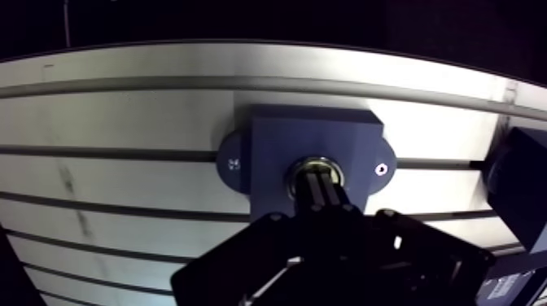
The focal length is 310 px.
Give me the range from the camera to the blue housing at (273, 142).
17.4 centimeters
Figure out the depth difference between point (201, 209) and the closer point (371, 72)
4.7 centimeters
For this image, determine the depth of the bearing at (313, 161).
17.6 centimeters
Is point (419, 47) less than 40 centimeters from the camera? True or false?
True
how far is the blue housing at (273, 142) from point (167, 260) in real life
15.5 centimeters
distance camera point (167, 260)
25.4 centimeters
